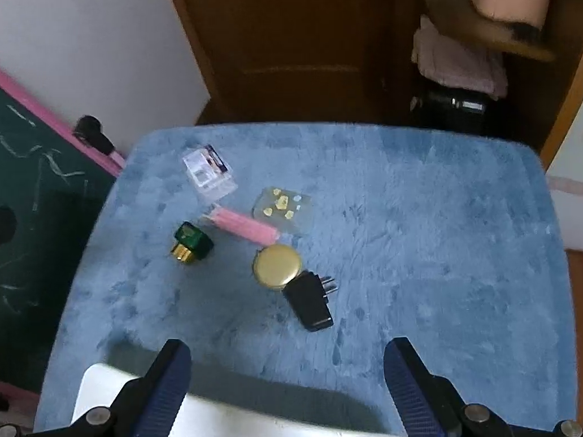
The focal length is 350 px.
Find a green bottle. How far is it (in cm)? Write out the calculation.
Pixel: (190, 243)
Endpoints: (177, 260), (202, 230)
Size in the image = √((202 - 177)² + (260 - 230)²) = 39 px
Real size ≈ 4.6 cm
Depth = focal length · real size / size in the image = 350 · 4.6 / 39 = 41.3 cm
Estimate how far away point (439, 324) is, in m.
0.333
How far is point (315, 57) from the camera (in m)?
1.248
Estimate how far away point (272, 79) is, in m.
1.392
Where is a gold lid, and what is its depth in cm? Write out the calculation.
Pixel: (276, 266)
Endpoints: (258, 281), (294, 249)
Size in the image = √((294 - 258)² + (281 - 249)²) = 48 px
Real size ≈ 5.3 cm
Depth = focal length · real size / size in the image = 350 · 5.3 / 48 = 38.6 cm
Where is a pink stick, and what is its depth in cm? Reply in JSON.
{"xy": [241, 224], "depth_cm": 40.7}
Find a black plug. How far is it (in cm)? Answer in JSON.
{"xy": [309, 300], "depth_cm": 35.1}
